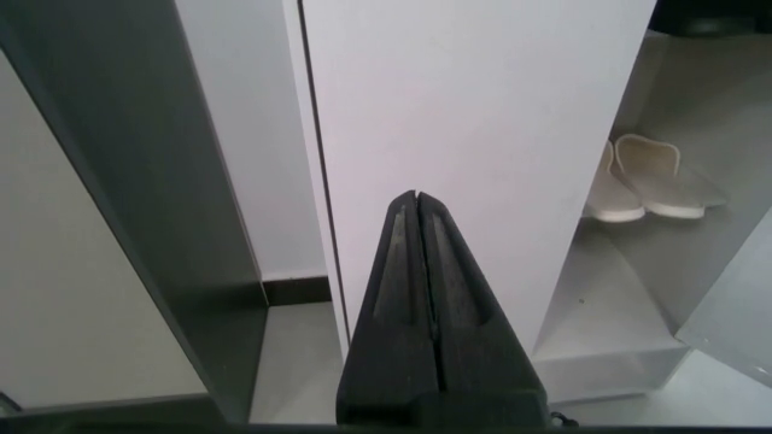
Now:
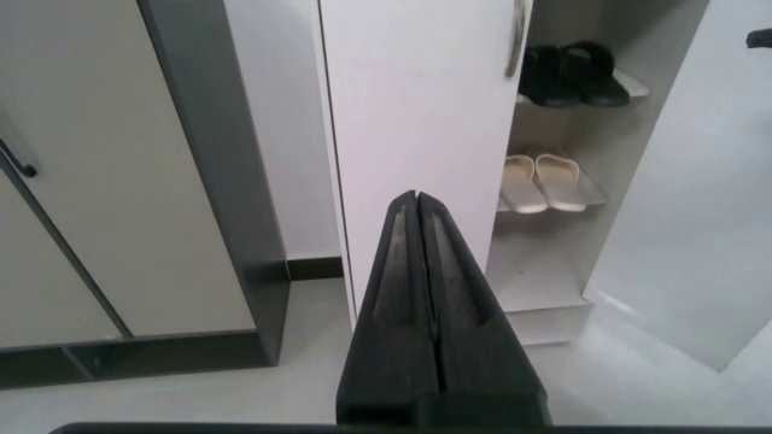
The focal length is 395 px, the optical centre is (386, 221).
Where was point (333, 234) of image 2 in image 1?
[318, 247]
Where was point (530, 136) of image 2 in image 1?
hidden
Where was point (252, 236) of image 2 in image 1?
[201, 257]
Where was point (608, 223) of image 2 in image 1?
[732, 236]
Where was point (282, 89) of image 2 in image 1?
[243, 40]
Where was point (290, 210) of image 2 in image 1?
[263, 215]
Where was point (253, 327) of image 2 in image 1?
[202, 389]
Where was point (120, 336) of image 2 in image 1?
[2, 412]
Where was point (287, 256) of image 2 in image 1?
[263, 276]
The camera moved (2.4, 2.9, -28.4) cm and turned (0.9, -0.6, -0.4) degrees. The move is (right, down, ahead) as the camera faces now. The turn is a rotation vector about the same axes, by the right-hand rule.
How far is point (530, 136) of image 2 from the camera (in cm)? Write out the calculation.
Match in image 1: hidden, so can't triangulate
Depth by eye ~ 101.1 cm
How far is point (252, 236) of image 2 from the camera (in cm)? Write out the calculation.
Match in image 1: (201, 257)
Lens distortion: small
Corrected for the turn = (201, 257) rotated by (-0.9, 0.6, 0.4) degrees = (205, 262)
Parallax in x = 205 - 252 = -47 px
Pixels from centre = 205 - 386 = -181 px
Depth = (focal length * move right - pixels from centre * move ahead) / parallax = (395 * 2.4 - (-181) * (-28.4)) / (-47) = (948 - 5140.4) / (-47) = -4192.4 / (-47) = 89.2 cm
